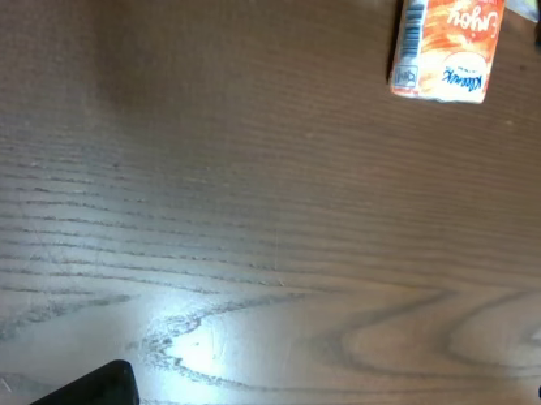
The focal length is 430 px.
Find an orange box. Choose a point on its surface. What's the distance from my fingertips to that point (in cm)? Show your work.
Where the fingertips would meet: pixel (330, 385), depth ~ 9.5 cm
Orange box: pixel (450, 27), depth ~ 22.0 cm
Ahead = object depth - fingertip depth = 22.0 - 9.5 = 12.5 cm
Right of the fingertips ~ 6.1 cm
Down from the fingertips ~ -14.3 cm
Distance = sqrt(ahead**2 + right**2 + down**2) = sqrt(12.5**2 + 6.1**2 + (-14.3)**2) = 19.9 cm
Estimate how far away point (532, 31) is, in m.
0.283
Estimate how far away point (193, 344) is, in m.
0.256
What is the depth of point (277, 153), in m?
0.239
